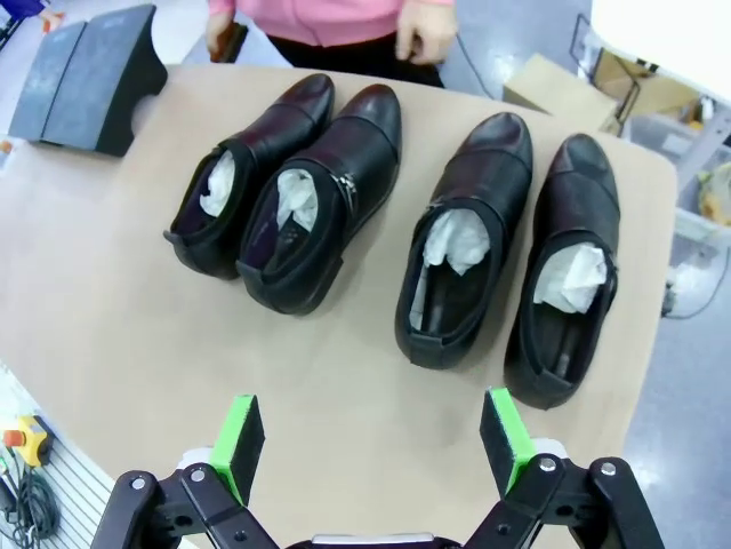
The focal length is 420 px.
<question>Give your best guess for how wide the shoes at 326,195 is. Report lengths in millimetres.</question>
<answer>That'd be about 97 millimetres.</answer>
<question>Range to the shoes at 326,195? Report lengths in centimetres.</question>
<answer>It's 34.4 centimetres away.</answer>
